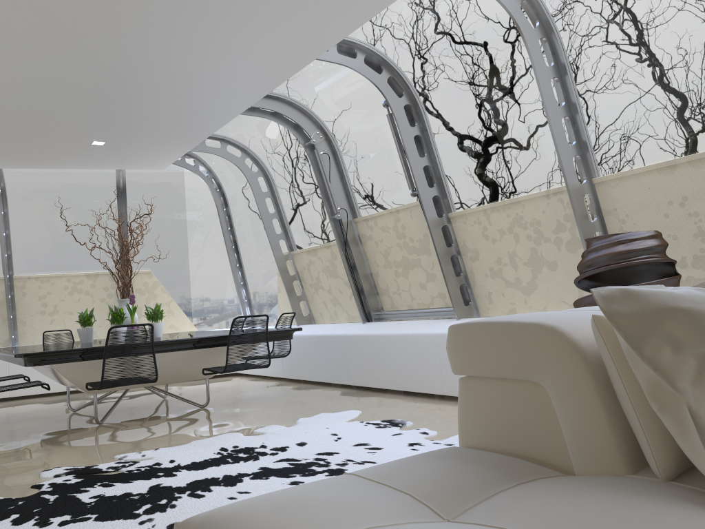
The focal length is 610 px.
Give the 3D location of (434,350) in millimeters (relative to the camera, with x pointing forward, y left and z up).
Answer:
(5691, -760, -799)

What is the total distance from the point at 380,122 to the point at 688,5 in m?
3.04

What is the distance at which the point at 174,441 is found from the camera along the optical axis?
466 cm

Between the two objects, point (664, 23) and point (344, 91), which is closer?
point (664, 23)

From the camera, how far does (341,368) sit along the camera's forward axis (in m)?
6.97

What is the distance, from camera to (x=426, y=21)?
4958mm

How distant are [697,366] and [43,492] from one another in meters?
3.45

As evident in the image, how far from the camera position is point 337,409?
18.3 feet

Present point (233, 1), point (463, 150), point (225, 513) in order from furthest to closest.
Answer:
point (463, 150)
point (233, 1)
point (225, 513)

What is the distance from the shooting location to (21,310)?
8.75 metres

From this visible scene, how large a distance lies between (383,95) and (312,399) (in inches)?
123

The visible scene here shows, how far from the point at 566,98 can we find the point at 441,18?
120 centimetres

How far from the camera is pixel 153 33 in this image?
4214 mm

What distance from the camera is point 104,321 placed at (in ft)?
30.2

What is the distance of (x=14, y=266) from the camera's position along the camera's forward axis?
8.68 metres

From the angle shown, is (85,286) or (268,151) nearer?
(268,151)

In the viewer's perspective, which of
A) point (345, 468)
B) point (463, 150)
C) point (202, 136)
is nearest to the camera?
point (345, 468)

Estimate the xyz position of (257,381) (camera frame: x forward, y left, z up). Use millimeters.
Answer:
(8466, 1313, -1618)

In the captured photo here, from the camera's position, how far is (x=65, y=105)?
5.43 meters

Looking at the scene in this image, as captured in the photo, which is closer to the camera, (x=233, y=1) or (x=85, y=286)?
(x=233, y=1)

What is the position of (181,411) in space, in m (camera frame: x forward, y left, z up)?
(6.18, 1.73, -1.49)

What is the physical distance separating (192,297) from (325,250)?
3.07m

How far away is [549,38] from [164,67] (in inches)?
116
